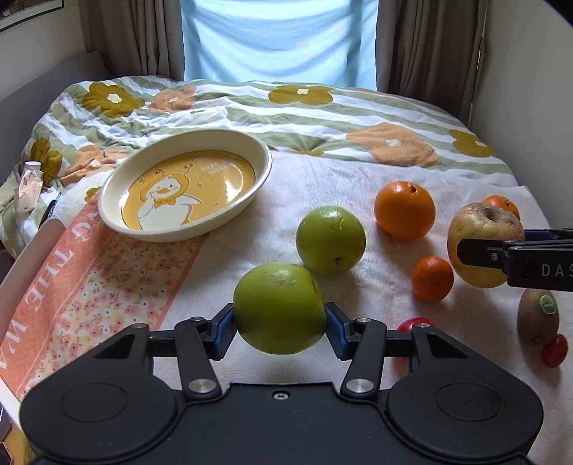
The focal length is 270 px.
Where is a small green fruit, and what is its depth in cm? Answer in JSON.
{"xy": [331, 238], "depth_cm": 18.8}
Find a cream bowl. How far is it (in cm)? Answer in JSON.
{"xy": [241, 144], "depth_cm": 31.2}
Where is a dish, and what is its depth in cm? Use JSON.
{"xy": [192, 181], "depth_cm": 29.3}
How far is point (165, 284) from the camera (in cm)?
21.1
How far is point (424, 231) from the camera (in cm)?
21.9
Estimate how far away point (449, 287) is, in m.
0.179
